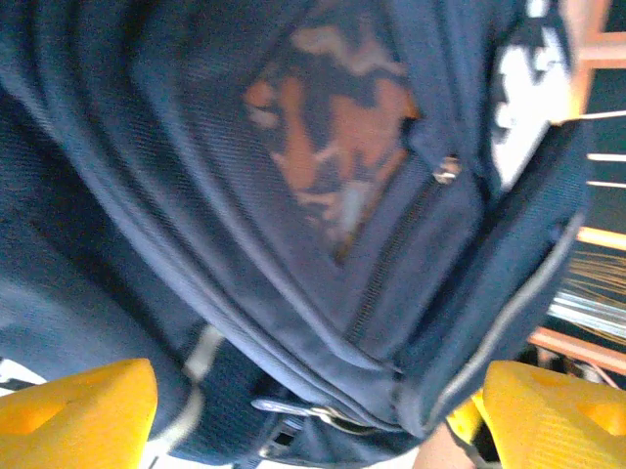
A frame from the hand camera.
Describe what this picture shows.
A blurry close-up of a dark blue fabric item, probably a bag, with zips and an orange and dark patterned patch, seen between the yellow fingers of a gripper.
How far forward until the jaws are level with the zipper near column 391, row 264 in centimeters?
8.4 centimetres ahead.
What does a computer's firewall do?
It monitors network traffic and blocks connections that aren't allowed.
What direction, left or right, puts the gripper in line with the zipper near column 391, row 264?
Easy: right.
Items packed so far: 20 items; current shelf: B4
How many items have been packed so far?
20 items have been packed so far.
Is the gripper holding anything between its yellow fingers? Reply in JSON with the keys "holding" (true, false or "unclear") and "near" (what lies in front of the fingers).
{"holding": "unclear", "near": "dark blue fabric"}
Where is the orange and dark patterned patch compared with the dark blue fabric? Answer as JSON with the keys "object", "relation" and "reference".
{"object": "orange and dark patterned patch", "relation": "surrounded by", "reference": "dark blue fabric"}
